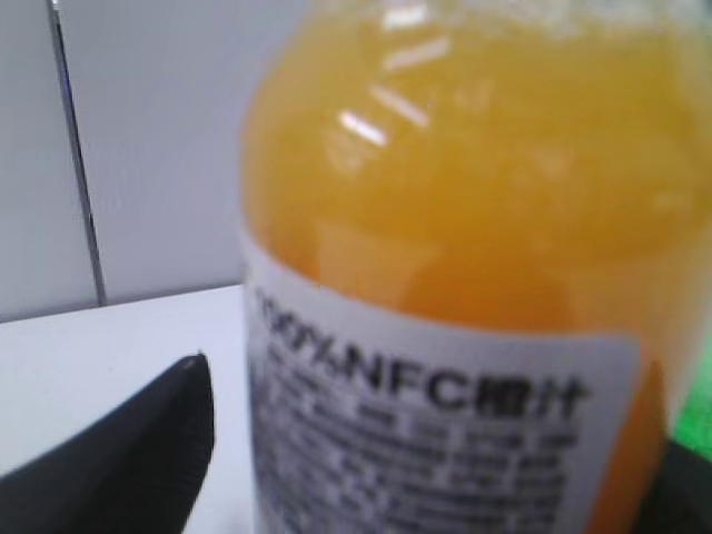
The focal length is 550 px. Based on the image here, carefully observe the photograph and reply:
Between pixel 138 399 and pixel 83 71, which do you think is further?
pixel 83 71

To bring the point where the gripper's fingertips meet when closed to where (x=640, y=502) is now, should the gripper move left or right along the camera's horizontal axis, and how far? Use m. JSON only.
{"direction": "right", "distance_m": 0.035}

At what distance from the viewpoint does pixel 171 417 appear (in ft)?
0.319

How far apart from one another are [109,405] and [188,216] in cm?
8.7

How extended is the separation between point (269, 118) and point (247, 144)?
0.017 meters

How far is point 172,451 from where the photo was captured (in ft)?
0.323

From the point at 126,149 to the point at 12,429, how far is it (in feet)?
0.359

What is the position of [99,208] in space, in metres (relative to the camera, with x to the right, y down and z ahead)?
(-0.106, -0.017, 0.229)

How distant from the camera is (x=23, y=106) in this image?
0.671 feet

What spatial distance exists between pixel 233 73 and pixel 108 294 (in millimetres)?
112

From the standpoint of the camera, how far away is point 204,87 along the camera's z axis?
0.220 metres

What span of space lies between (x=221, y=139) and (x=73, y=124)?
0.056 m

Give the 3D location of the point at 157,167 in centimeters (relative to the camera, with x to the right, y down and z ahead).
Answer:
(-8.3, -3.4, 22.9)

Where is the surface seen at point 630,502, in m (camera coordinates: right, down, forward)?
(0.039, 0.036, 0.078)

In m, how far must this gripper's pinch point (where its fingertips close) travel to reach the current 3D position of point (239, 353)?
0.109

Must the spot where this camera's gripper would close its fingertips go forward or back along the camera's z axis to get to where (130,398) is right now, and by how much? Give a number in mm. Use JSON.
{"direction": "back", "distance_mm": 22}

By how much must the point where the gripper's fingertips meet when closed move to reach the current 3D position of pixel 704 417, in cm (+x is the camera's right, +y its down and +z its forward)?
(9.5, 1.2, 3.5)

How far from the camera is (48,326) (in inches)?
8.99

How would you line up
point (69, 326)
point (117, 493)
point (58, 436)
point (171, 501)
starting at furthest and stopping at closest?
point (69, 326) > point (58, 436) > point (171, 501) > point (117, 493)

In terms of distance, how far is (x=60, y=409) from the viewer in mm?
187

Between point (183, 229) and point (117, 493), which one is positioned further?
point (183, 229)

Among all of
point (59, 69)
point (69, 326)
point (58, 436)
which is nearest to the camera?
point (58, 436)

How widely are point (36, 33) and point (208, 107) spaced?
0.207 feet

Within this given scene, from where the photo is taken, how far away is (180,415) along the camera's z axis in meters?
0.101

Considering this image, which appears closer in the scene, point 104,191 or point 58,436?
point 58,436

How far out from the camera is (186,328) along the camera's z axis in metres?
0.231

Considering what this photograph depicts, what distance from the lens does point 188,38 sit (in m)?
0.210
